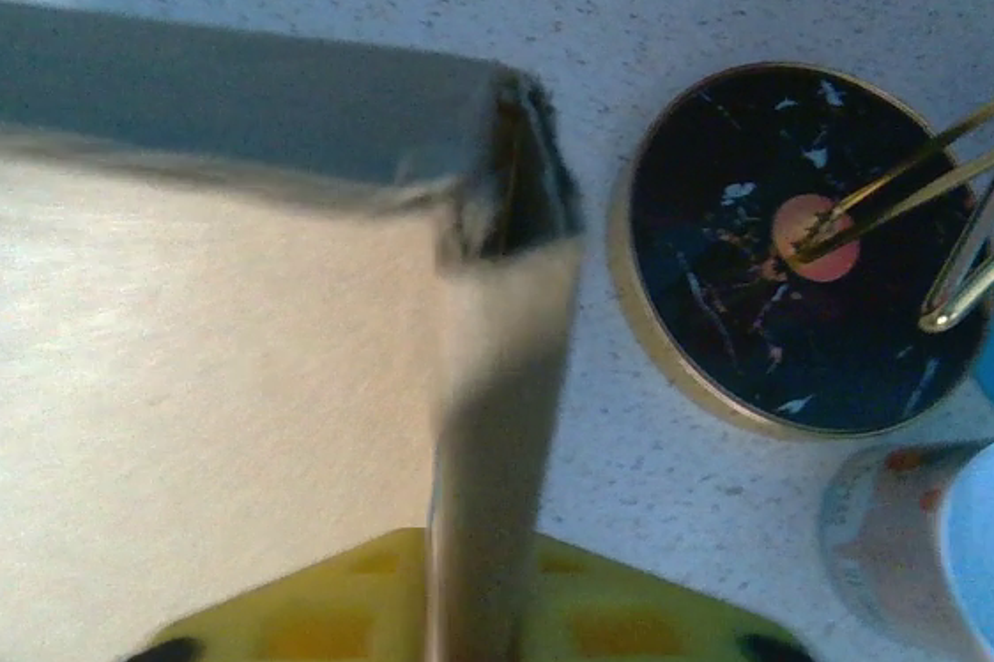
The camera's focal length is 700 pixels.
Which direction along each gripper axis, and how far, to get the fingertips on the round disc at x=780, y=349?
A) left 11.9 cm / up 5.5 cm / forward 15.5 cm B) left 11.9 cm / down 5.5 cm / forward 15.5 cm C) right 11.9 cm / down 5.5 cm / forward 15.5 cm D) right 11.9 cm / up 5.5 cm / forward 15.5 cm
C)
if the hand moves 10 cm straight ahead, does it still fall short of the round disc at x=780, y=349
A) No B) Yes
B)
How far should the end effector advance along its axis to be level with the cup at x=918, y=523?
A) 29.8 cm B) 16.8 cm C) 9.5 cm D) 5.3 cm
C)
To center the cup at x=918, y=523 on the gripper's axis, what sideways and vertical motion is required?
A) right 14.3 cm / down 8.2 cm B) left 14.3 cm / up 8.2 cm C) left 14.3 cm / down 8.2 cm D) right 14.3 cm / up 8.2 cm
A)
